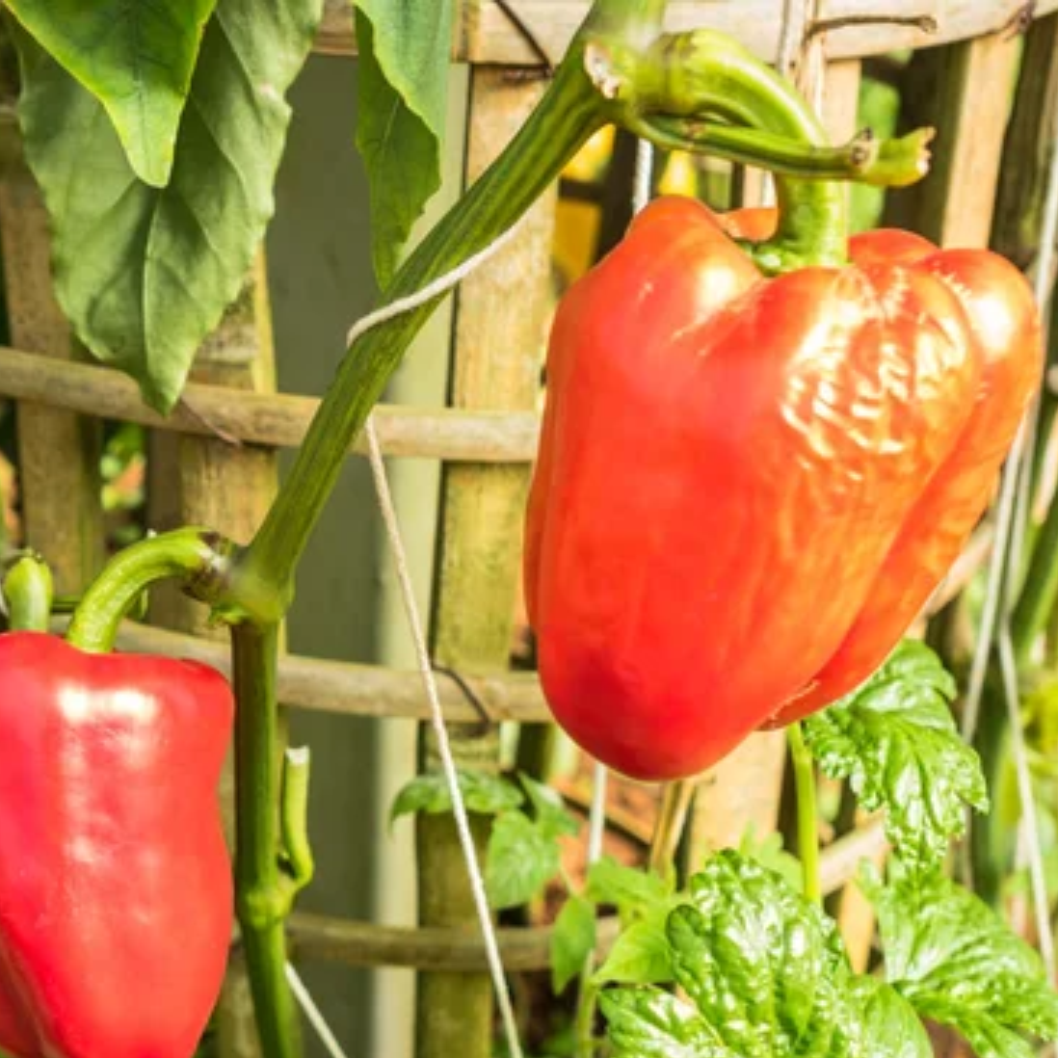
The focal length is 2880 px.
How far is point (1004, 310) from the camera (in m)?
0.503
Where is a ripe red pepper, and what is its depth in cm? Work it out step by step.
Position in the image: (758, 475)
Edges: (568, 729), (926, 244)
Size in pixels = sqrt((926 - 568)^2 + (729 - 244)^2) = 603 px
True size ≈ 10.6 cm
Depth = focal length * true size / size in pixels = 2880 * 10.6 / 603 = 50.6 cm
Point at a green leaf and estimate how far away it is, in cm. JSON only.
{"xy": [750, 1027], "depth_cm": 56.7}
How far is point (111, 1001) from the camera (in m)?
0.570
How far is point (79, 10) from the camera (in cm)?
51.7
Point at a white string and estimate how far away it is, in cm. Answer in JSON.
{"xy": [472, 859], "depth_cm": 63.3}
